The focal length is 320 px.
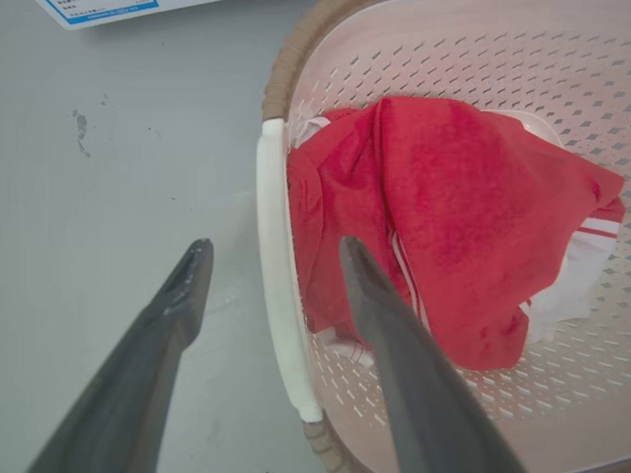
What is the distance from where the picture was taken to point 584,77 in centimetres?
25.6

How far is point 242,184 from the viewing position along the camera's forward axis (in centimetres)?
29.2

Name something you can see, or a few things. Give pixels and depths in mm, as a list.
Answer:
- basket (524, 65): 251 mm

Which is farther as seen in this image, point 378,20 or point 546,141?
point 546,141

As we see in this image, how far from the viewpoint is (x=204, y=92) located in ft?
0.94

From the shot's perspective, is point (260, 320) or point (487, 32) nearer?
point (487, 32)

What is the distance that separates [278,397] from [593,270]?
0.30 m

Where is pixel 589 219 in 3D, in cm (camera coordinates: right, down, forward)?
(22.7, -1.5, 27.9)

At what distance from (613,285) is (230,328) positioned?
12.85 inches

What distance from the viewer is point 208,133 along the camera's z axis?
0.943ft

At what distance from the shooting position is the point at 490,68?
248 mm

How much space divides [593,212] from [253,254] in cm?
28.7

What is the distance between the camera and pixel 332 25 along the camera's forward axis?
0.16m

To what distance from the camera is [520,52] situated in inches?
9.31

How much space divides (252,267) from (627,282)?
0.31 m

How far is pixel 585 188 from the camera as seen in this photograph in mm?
259

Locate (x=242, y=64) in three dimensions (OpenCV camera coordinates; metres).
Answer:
(-0.068, -0.161, 0.289)
